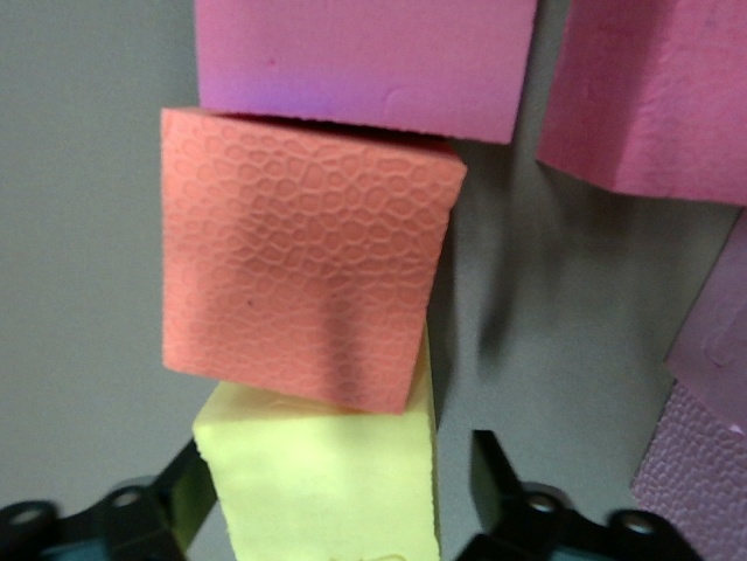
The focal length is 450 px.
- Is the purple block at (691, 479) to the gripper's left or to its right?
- right
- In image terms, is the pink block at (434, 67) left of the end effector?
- no
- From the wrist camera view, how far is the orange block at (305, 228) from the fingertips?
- 0.104 meters
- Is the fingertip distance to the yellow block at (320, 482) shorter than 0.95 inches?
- no
